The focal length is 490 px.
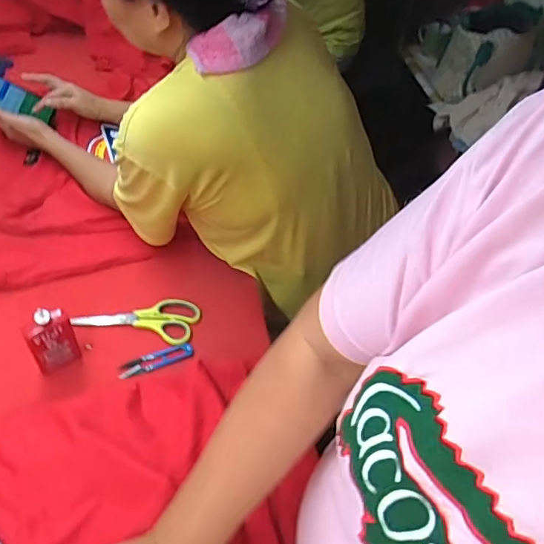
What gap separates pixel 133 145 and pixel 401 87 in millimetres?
1250

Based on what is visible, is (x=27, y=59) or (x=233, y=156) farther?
(x=27, y=59)

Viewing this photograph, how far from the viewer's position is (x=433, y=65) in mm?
1737

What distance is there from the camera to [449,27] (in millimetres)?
1695

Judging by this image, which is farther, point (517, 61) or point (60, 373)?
point (517, 61)

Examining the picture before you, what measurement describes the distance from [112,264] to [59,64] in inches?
26.02

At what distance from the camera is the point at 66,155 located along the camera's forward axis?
2.822 feet

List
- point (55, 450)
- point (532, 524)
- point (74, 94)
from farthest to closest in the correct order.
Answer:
point (74, 94) → point (55, 450) → point (532, 524)

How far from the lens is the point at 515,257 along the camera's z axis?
0.793 feet

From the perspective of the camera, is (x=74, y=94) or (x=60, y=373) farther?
(x=74, y=94)

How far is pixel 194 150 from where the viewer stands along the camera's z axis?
58.0 centimetres

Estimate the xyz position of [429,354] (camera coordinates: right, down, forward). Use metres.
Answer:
(0.081, 0.043, 0.267)

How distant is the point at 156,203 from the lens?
2.155 feet

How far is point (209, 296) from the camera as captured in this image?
0.748m

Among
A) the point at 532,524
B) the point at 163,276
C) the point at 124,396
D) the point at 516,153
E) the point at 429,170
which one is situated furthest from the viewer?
the point at 429,170

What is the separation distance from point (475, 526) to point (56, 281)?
26.57 inches

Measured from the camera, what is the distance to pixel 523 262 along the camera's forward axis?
23.8 centimetres

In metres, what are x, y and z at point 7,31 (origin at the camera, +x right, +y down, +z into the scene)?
(-0.625, -0.567, 1.109)

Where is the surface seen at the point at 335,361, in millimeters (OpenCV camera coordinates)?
(51, 74, 418)

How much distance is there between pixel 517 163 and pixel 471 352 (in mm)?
92

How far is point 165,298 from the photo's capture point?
2.409 feet

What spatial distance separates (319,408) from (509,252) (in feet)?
0.753

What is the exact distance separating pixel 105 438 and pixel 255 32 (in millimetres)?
503
